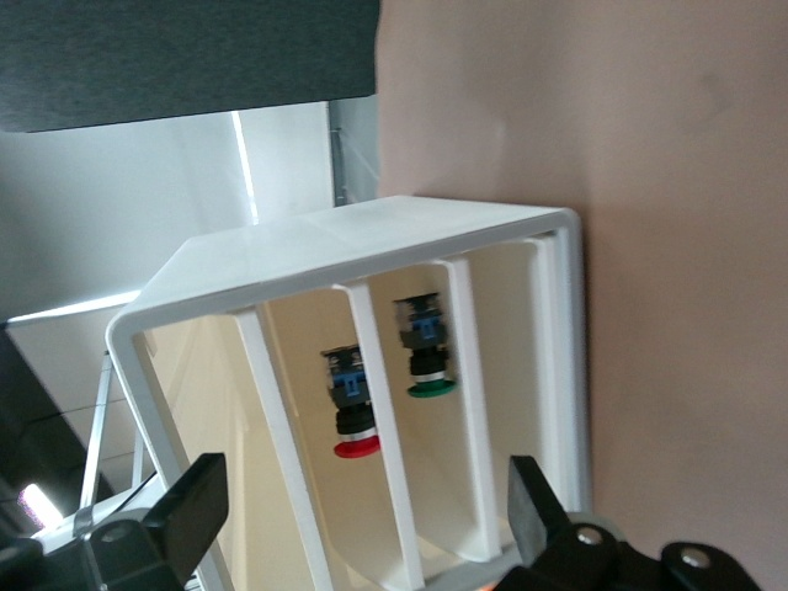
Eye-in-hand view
Prompt: Is the gripper pointing at the red-capped button seen at (353,445) tightly enough, meaning within 4 centimetres?
Response: No

Prompt: Which direction, left or right, aligns the end effector with the green-capped button seen at (429,369)?
Response: right

Prompt: What is the projected distance from the fingertips to the red-capped button seen at (353,445) along the approach direction (centimeters)? A rough figure will do.
Response: 17

Prompt: What's the along-axis gap between the gripper tips and the green-capped button seen at (429,369) (centimeters)? A rough figure will do.
Response: 20

Prompt: From the tips of the fingers, how far is it to the drawer seen at (384,419) (centimeters)? A rough figure will do.
Response: 14

